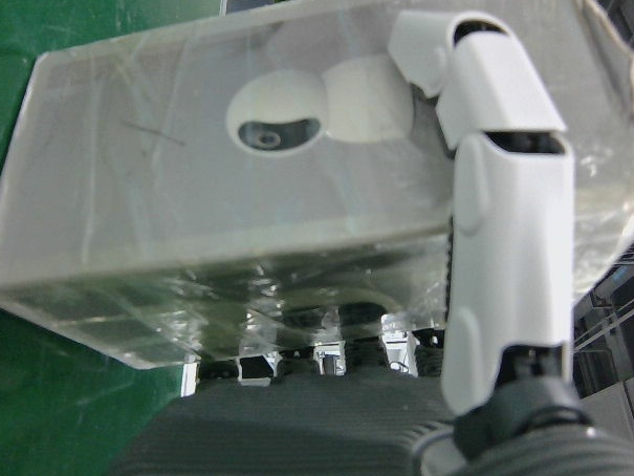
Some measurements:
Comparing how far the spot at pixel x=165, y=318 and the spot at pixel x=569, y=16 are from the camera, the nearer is the spot at pixel x=569, y=16.
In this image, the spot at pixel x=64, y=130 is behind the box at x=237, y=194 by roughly 2.0 cm.
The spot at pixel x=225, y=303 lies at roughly 13.4 cm from the camera.
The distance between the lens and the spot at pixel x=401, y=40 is 11.4 cm.
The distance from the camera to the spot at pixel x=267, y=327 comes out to 15.9 cm.
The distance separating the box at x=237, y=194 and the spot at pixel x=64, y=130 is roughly 5.9 cm.
